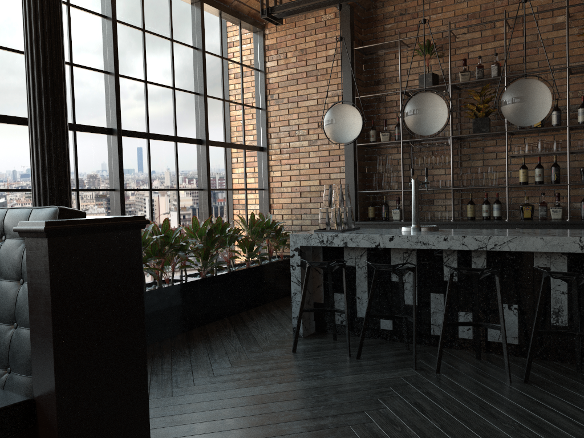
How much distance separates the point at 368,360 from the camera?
3.70 metres

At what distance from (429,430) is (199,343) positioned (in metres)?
2.26

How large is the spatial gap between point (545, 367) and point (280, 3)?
12.6 feet

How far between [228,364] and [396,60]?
4266 millimetres

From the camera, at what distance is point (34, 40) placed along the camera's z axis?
106 inches

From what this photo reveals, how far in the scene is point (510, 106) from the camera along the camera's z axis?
3.60 metres

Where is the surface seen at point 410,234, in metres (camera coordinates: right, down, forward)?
(0.91, 0.12, 3.87)

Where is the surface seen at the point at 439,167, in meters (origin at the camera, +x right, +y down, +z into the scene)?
(1.75, -0.61, 6.00)

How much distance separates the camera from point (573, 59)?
17.2ft

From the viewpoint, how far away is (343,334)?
440cm

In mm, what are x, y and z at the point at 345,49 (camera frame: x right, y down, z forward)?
(642, -2043, 6091)

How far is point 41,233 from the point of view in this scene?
1.78 metres

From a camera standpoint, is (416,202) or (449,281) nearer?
(449,281)

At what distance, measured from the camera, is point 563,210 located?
16.8ft

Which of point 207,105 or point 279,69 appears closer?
point 207,105

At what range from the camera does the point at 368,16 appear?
635 cm

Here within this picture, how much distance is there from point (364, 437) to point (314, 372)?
3.20 feet

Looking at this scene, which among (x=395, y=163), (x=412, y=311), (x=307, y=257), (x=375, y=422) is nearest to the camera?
(x=375, y=422)

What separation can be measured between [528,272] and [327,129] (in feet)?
6.39

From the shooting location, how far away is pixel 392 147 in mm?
6278

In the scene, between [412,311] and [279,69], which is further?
[279,69]

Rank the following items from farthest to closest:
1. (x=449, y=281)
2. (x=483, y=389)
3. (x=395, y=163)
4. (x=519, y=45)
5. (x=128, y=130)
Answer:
(x=395, y=163) → (x=519, y=45) → (x=128, y=130) → (x=449, y=281) → (x=483, y=389)

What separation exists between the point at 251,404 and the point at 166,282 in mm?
2130
